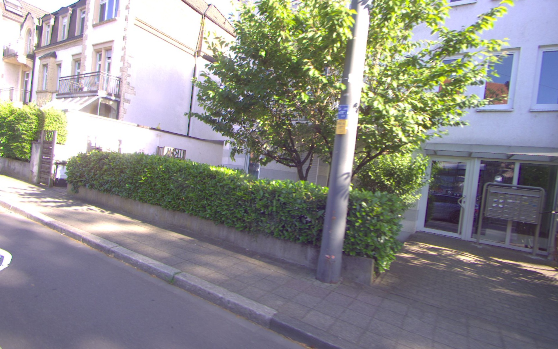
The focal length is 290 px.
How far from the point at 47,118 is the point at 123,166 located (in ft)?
18.6

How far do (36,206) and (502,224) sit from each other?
1242cm

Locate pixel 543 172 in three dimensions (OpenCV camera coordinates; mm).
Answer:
(7894, -275, 8601)

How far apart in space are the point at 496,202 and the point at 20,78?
34.0 metres

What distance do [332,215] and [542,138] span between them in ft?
20.6

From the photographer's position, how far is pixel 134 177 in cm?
665

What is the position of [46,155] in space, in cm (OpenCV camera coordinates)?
(-803, -87, 983)

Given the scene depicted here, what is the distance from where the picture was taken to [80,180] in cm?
825

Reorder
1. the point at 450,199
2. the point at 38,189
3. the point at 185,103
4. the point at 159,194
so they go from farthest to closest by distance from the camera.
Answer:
the point at 185,103, the point at 450,199, the point at 38,189, the point at 159,194

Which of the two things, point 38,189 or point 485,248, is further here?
point 38,189

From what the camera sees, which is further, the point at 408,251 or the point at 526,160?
the point at 526,160

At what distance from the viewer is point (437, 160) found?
794cm

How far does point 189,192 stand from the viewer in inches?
228

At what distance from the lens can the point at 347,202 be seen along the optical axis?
4.06 m

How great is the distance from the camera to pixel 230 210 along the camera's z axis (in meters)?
5.27

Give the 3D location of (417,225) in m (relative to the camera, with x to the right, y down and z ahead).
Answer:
(3.75, 1.13, 7.86)

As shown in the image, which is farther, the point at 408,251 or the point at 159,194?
the point at 159,194

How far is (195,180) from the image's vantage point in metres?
5.72

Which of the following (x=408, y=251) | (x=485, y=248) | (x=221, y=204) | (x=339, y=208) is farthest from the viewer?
(x=485, y=248)

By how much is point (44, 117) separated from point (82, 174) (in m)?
3.81

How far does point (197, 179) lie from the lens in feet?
18.6

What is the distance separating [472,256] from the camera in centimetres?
605

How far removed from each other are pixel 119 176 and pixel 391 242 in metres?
6.47
